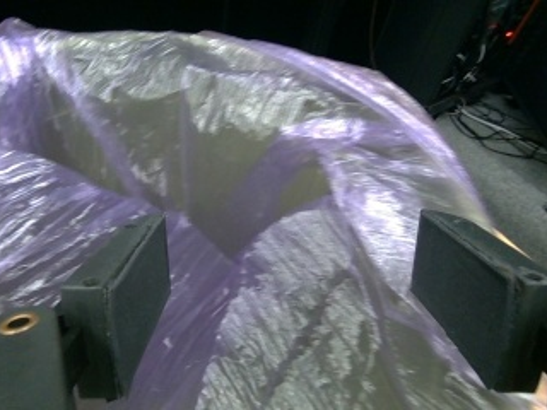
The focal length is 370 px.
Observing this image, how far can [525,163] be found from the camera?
1.584 m

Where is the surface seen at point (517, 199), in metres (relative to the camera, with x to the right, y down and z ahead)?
(0.918, -0.022, 1.432)

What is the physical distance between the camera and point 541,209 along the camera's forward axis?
1.413m

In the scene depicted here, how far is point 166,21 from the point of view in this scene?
1.254 m

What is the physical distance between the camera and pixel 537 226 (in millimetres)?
1354

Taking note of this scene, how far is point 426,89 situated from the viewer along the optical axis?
4.839 ft

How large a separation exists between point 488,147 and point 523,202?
0.306 m

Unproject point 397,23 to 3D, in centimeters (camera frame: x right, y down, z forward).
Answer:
(45.0, -66.3, 136.5)

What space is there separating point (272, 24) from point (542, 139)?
118.9cm

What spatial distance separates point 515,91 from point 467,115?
22.3cm

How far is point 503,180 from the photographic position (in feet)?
4.907

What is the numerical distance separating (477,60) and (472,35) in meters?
0.185

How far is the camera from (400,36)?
1389mm

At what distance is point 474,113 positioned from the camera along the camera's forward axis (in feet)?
5.758

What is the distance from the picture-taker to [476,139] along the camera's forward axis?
163.9 cm

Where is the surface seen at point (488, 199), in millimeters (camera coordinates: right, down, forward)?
(798, -22, 1411)
